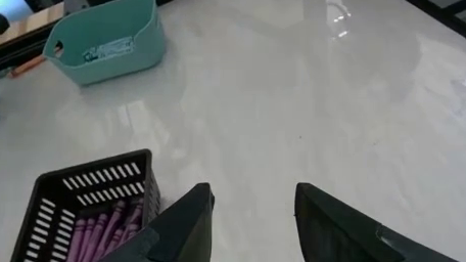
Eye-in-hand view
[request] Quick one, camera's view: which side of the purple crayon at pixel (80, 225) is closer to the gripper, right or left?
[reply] right
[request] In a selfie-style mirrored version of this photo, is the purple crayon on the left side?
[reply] no
